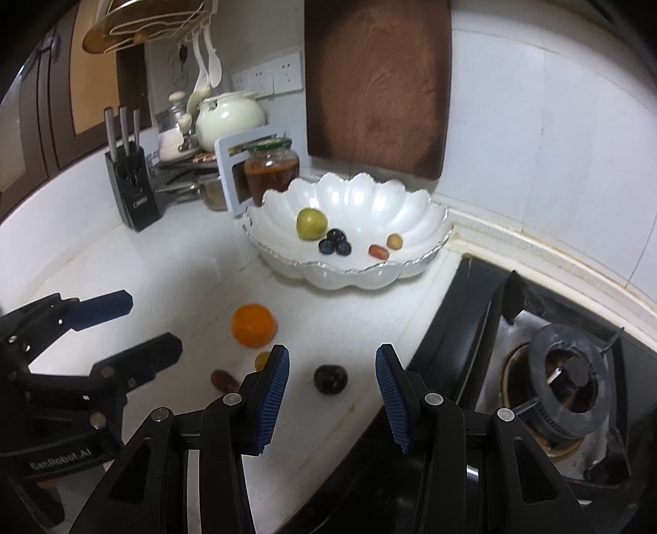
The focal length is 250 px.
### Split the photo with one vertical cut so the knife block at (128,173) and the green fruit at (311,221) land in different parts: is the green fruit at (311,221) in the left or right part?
right

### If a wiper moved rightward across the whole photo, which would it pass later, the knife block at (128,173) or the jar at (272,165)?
the jar

